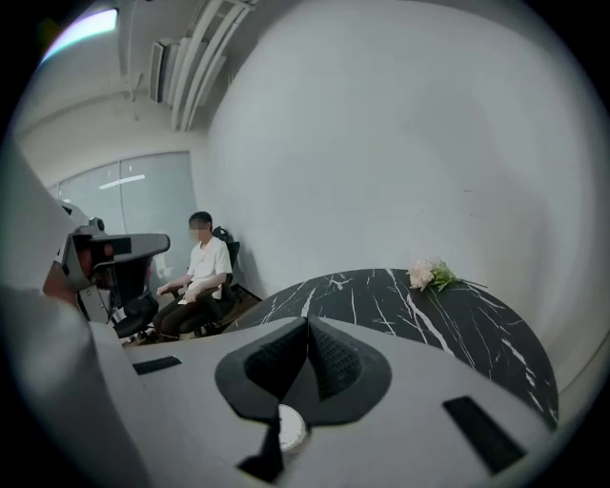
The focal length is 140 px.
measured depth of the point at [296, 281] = 42.6 inches
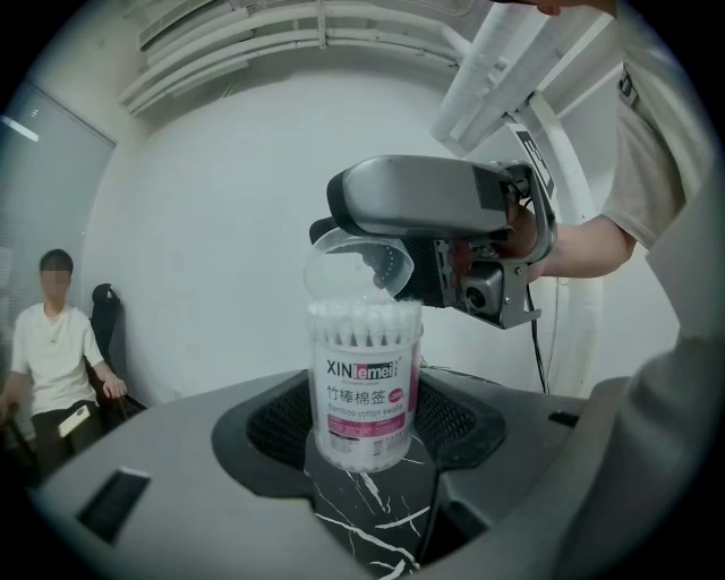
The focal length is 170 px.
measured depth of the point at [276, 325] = 29.4 inches
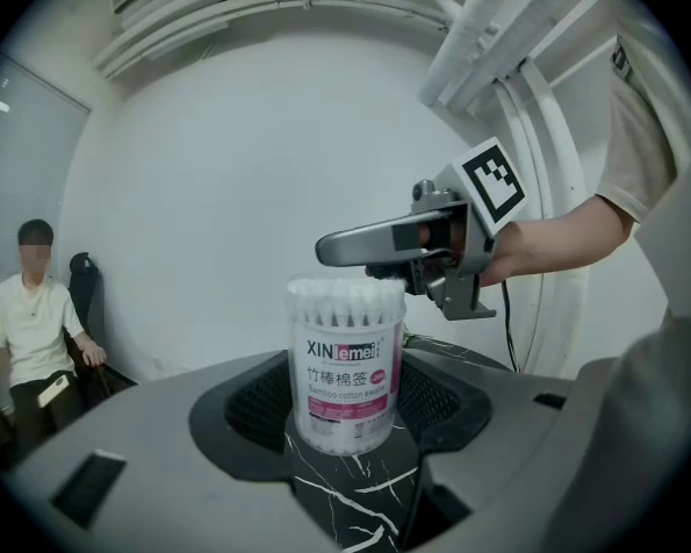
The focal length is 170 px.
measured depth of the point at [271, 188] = 28.4 inches
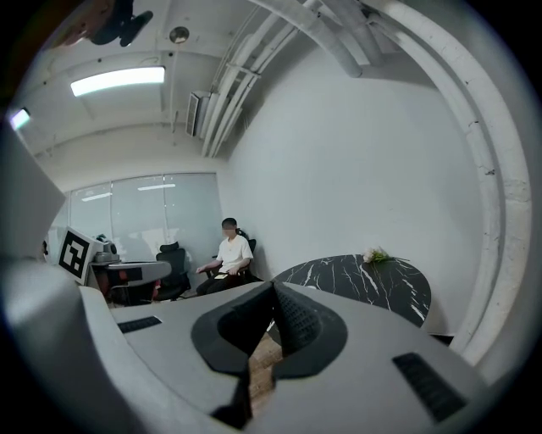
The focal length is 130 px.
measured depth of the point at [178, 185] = 84.9 inches
